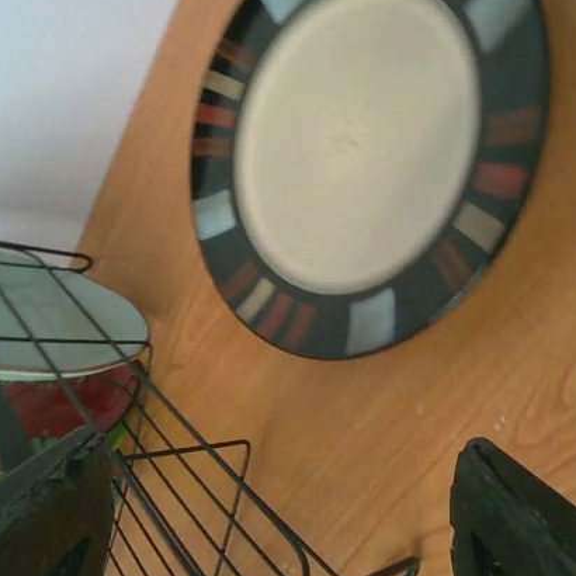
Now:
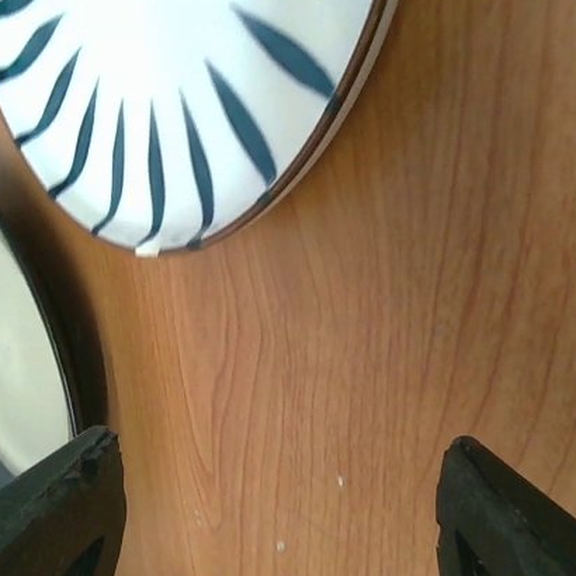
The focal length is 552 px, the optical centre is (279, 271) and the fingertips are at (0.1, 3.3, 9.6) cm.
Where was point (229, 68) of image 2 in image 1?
out of view
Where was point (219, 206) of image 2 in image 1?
out of view
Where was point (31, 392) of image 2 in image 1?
[342, 203]
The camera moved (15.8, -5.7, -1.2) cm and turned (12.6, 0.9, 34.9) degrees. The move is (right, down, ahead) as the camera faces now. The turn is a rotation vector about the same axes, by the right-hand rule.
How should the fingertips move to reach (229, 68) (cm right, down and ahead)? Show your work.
Match in image 1: out of view, so can't triangulate
Depth ≈ 15.5 cm
Right of the camera = (x − centre x) × depth ÷ focal length = (229 − 279) × 15.5 ÷ 552 = -1.4 cm
Down from the camera = (y − centre y) × depth ÷ focal length = (68 − 271) × 15.5 ÷ 552 = -5.7 cm
From the fingertips = (right, down, depth) − fingertips = (-1.4, -5.7, 15.5) − (0.1, 3.3, 9.6) = (-1.5, -9.0, 5.9) cm
Would the fingertips close on that exact spot? no
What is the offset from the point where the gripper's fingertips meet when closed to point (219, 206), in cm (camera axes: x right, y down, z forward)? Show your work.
Match in image 1: out of view, so can't triangulate
Depth ≈ 16.4 cm
Right of the camera = (x − centre x) × depth ÷ focal length = (219 − 279) × 16.4 ÷ 552 = -1.8 cm
Down from the camera = (y − centre y) × depth ÷ focal length = (206 − 271) × 16.4 ÷ 552 = -1.9 cm
From the fingertips = (right, down, depth) − fingertips = (-1.8, -1.9, 16.4) − (0.1, 3.3, 9.6) = (-1.9, -5.2, 6.8) cm
Would the fingertips close on that exact spot? no
